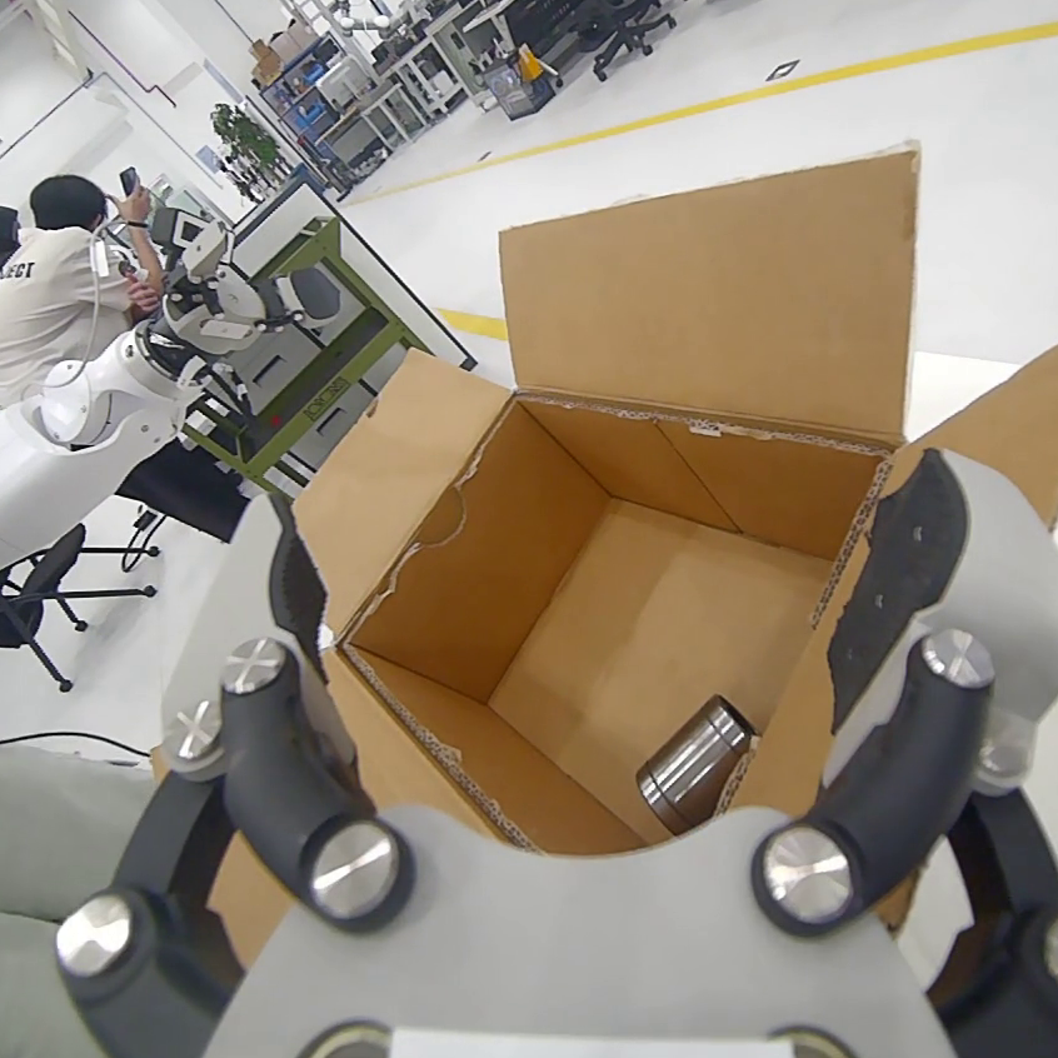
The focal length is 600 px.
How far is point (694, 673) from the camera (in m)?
0.424
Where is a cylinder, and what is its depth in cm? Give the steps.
Location: (697, 778)
Edge pixels: (654, 813), (747, 721)
Span in the image = sqrt((747 - 654)^2 + (813 - 721)^2) = 131 px
Physical span ≈ 7.5 cm
Distance from the camera = focal length * physical span / span in the image = 600 * 7.5 / 131 = 34.4 cm
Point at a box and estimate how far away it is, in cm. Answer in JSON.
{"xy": [630, 528], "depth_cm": 53.7}
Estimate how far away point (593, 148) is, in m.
3.253
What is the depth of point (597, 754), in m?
0.431
